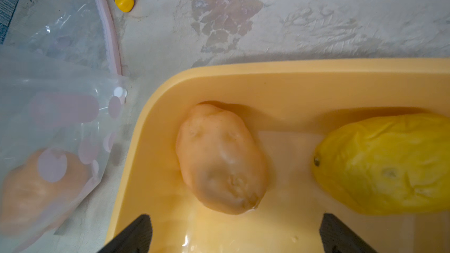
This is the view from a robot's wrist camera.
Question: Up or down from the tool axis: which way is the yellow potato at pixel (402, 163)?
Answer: Shift up.

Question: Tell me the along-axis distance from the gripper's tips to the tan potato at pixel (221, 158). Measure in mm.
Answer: Something like 46 mm.

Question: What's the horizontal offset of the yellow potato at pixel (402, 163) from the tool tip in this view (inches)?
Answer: Approximately 3.6 in right.

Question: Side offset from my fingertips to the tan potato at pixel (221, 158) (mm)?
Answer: Best guess: 11 mm left.

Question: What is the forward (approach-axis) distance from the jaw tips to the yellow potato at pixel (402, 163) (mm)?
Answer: Approx. 17 mm.

